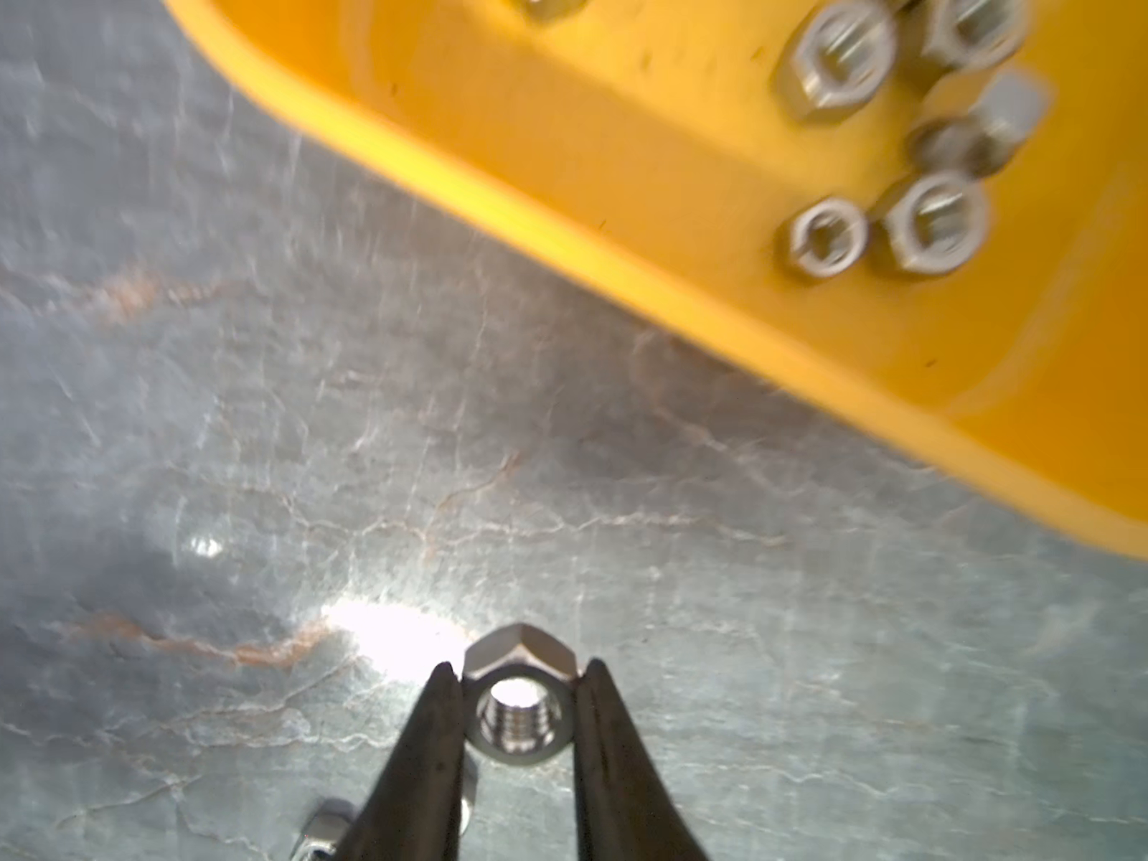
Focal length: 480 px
Prompt: Reading this photo right to left, which comes first, the hex nut at pixel [956, 34] or the small silver hexagonal metal nut at pixel [520, 671]?
Response: The hex nut.

Prompt: Should the camera pan left to bring the hex nut at pixel [956, 34] to the centre of the shot?
Response: No.

Prompt: Would the small silver hexagonal metal nut at pixel [520, 671] have a smaller row number than the hex nut at pixel [956, 34] in an image array where row 0 is the top?
Response: No.

